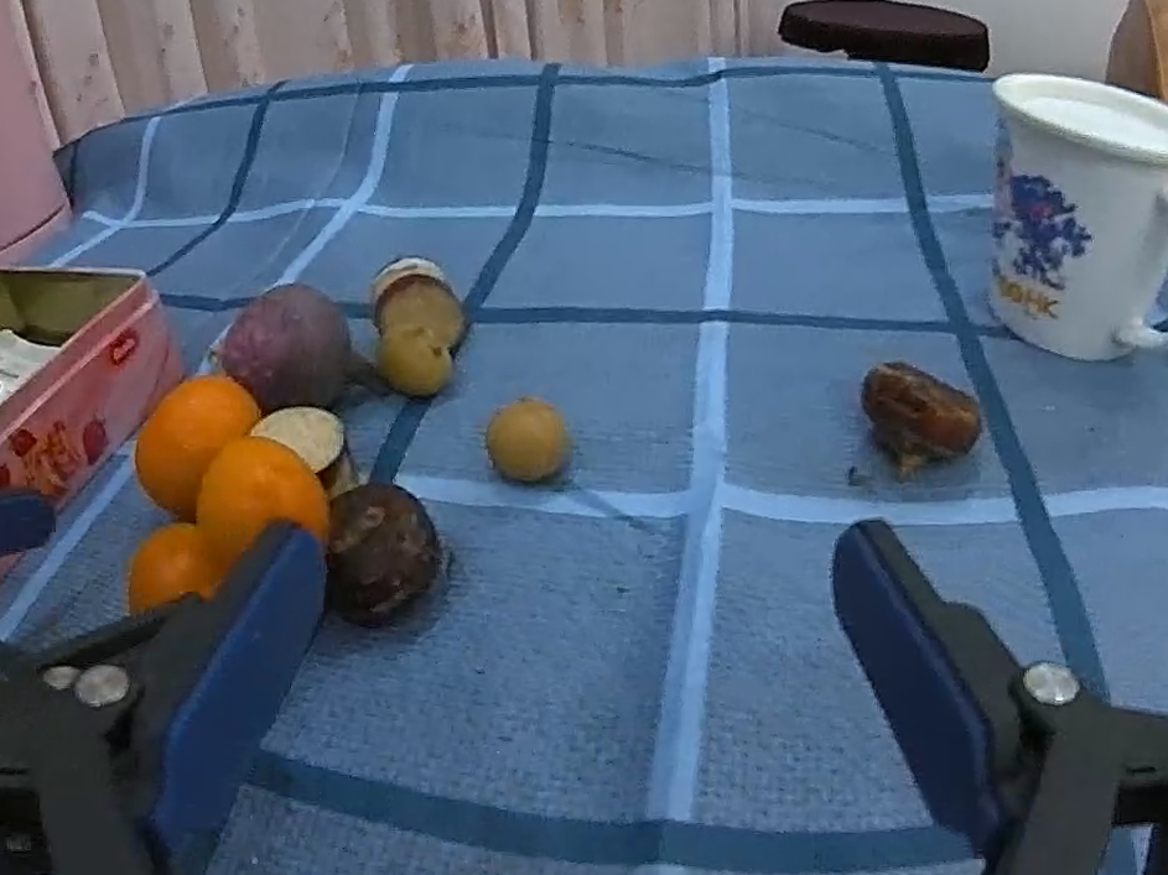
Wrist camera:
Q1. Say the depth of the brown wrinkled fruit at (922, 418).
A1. 8.1 inches

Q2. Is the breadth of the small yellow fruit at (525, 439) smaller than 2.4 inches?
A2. yes

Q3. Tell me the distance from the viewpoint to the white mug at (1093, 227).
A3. 9.0 inches

